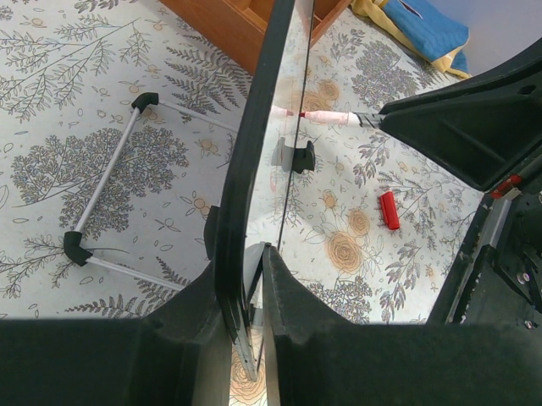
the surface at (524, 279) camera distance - 44.5 cm
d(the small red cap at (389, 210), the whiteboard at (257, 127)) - 33.4 cm
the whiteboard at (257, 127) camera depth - 8.3 cm
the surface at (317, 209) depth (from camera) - 35.4 cm
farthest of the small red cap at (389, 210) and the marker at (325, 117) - the small red cap
